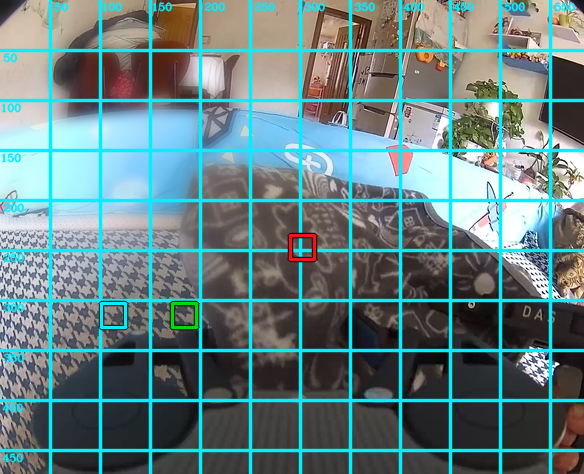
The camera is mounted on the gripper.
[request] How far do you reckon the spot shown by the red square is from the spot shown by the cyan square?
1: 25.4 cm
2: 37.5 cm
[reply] 1
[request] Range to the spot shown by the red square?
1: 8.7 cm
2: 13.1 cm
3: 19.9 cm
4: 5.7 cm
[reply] 2
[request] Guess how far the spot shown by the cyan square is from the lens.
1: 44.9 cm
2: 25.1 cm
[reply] 2
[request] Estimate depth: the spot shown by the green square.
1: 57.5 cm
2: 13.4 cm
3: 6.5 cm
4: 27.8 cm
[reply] 4
